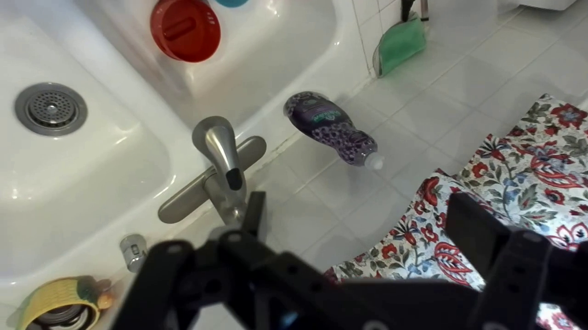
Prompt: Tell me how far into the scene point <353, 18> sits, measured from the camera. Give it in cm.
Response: ~66.4 centimeters

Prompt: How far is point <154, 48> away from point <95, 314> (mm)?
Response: ~532 millimeters

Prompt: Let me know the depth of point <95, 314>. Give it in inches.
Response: ~25.5 inches

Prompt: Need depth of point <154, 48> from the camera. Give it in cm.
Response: ~67.8 centimeters

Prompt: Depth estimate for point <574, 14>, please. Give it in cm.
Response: ~67.2 centimeters

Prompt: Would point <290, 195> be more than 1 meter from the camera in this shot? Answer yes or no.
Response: no

